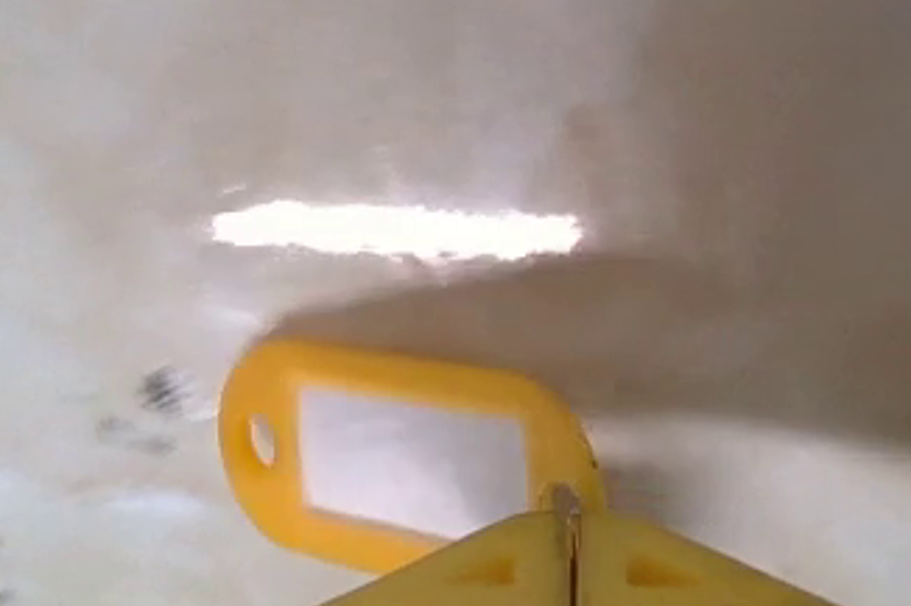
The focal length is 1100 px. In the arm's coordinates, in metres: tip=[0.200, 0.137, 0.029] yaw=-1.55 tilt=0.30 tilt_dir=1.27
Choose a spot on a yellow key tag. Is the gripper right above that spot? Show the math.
Yellow key tag: at (389, 456)
Where the gripper would land: (631, 441)
Error right in the picture ≈ -0.025 m
Error up in the picture ≈ -0.004 m
Picture right, in the arm's axes = (cos(yaw), sin(yaw)) = (cos(-1.55), sin(-1.55)) = (0.021, -1.000)
Picture up, in the arm's axes = (-sin(yaw), cos(yaw)) = (1.000, 0.021)
Move = error right · picture right + error up · picture up = -0.025 · (0.021, -1.000) + (-0.004) · (1.000, 0.021) = (-0.005, 0.025) m
Target = tip + move = (0.200, 0.137) + (-0.005, 0.025) = (0.195, 0.162) m
Distance to move = √((-0.005)² + 0.025²) = 0.025 m
Lined up (within 0.02 m)? 0.025 ≥ 0.02, so no
